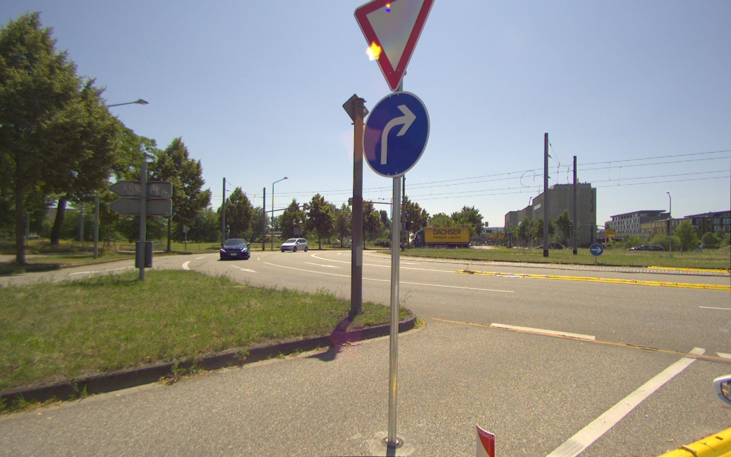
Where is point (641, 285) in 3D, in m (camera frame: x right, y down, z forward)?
(8.04, 1.54, 11.04)

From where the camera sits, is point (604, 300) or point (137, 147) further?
point (137, 147)

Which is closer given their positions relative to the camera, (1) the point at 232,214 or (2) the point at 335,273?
(2) the point at 335,273

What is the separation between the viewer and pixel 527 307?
25.5 feet

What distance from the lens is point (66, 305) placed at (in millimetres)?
6762

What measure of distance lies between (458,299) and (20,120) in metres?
20.8

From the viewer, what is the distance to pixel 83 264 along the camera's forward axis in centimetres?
1965

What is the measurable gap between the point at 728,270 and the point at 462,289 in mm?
12166

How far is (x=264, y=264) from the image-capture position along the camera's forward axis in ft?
61.9

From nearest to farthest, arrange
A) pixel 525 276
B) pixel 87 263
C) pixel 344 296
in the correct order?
pixel 344 296 → pixel 525 276 → pixel 87 263

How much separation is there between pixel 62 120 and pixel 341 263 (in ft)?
46.4

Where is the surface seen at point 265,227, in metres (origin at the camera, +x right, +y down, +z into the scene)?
(-14.61, -0.55, 53.46)

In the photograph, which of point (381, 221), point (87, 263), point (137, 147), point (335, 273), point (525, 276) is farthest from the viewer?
point (381, 221)

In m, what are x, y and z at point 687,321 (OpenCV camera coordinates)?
(5.64, 1.53, 6.62)

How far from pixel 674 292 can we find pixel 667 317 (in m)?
3.72

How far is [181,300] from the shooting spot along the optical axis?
7.55 meters

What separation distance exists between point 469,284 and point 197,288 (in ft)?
25.1

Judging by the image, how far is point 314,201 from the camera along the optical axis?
64400 millimetres

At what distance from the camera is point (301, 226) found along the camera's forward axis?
60170mm

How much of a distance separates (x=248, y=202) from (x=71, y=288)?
179 ft

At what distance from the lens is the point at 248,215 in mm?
62030

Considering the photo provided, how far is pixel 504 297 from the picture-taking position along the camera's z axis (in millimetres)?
9083

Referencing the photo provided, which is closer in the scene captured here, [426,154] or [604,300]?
[426,154]
